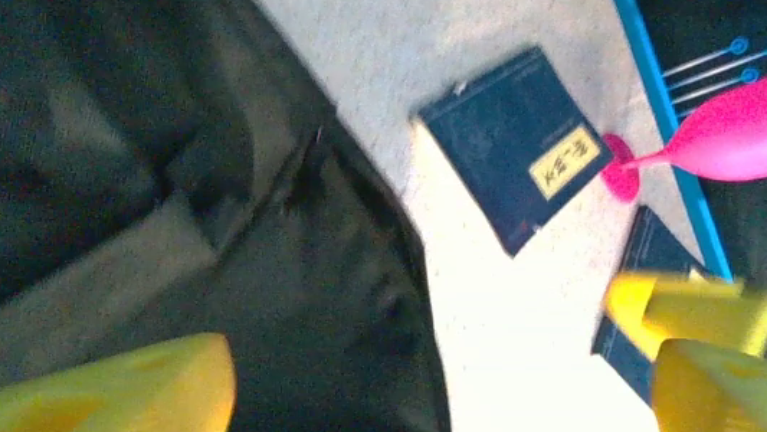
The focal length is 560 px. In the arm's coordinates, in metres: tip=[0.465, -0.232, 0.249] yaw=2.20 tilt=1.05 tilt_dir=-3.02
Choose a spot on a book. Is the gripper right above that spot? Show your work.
Book: at (514, 134)
Spot straight below the gripper: (120, 377)
Error right in the picture ≈ 0.256 m
Error up in the picture ≈ 0.194 m
Picture right, in the arm's axes = (cos(yaw), sin(yaw)) = (cos(2.20), sin(2.20)) = (-0.589, 0.808)
Picture up, in the arm's axes = (-sin(yaw), cos(yaw)) = (-0.808, -0.589)
Move = error right × picture right + error up × picture up = 0.256 × (-0.589, 0.808) + 0.194 × (-0.808, -0.589) = (-0.308, 0.093) m
Target = tip + move = (0.465, -0.232) + (-0.308, 0.093) = (0.157, -0.139) m
Distance to move = √((-0.308)² + 0.093²) = 0.322 m
Lined up (within 0.02 m)? 0.322 ≥ 0.02, so no
